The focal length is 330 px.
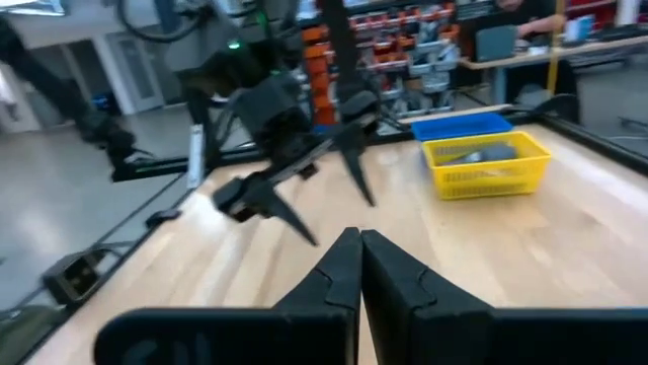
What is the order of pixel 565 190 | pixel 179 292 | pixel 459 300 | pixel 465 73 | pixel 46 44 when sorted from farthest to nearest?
pixel 46 44 > pixel 465 73 > pixel 565 190 > pixel 179 292 > pixel 459 300

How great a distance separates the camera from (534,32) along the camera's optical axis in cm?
177.8

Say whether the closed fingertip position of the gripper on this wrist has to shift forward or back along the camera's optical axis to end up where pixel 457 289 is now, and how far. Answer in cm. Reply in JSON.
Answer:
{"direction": "back", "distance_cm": 4.3}

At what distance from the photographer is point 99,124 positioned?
27.66 inches

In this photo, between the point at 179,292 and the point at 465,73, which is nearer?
the point at 179,292

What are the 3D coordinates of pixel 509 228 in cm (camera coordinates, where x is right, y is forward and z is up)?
(20.8, 37.2, -4.9)

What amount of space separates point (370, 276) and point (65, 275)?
41.2cm

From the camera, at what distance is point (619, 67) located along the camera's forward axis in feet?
11.02

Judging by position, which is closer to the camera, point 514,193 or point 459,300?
point 459,300

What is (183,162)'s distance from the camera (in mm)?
750

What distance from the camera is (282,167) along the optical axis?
30.5 cm

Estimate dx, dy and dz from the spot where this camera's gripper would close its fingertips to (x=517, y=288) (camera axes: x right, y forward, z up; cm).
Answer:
(16.1, 18.4, -7.3)

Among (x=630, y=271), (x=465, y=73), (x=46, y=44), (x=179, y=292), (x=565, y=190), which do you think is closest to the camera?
(x=630, y=271)

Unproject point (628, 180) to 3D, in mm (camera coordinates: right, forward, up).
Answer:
(383, 416, 5)

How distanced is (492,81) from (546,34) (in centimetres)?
33.6

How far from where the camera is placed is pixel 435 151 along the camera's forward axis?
0.51 meters

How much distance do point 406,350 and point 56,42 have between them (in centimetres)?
491.8

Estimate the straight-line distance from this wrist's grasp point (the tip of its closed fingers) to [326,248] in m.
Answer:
0.30

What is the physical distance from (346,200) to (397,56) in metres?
1.89

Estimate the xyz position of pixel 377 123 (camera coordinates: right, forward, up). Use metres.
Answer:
(0.052, 0.333, 0.061)

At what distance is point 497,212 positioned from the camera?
405 millimetres

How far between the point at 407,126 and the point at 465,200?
0.968 ft

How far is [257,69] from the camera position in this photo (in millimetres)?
284

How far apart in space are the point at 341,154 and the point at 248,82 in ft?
0.33

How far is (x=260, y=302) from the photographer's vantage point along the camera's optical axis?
13.25 inches

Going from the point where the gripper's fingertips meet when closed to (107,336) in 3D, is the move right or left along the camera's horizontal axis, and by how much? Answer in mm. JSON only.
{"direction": "left", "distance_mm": 35}

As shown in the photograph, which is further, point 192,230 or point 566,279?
point 192,230
